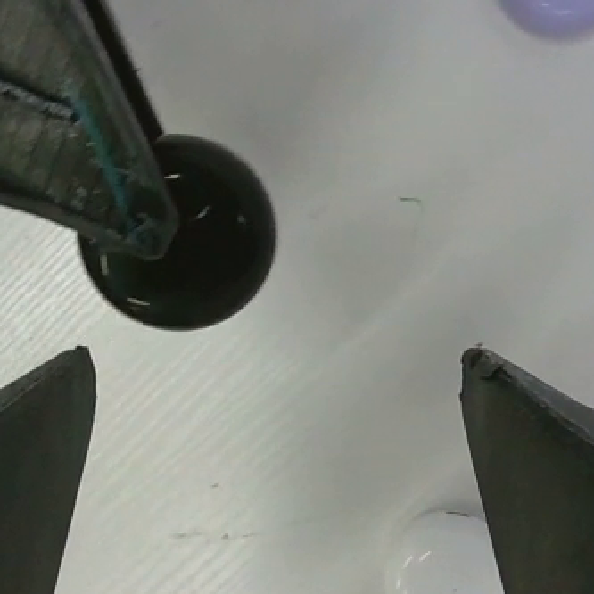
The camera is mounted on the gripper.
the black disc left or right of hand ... Left
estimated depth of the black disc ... 16.7 cm
